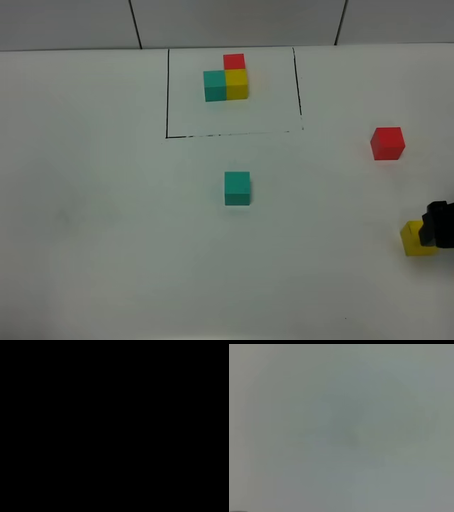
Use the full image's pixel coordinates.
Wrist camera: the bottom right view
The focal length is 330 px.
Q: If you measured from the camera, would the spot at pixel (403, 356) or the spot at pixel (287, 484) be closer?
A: the spot at pixel (287, 484)
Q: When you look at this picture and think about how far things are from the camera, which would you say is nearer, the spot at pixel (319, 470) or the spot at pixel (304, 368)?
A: the spot at pixel (319, 470)
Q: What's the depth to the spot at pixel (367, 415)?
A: 29.3 cm
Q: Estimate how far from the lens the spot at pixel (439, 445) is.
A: 27.5 cm
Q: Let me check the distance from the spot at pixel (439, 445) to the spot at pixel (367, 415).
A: 6.8 cm
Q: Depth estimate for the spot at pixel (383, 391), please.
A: 30.6 cm
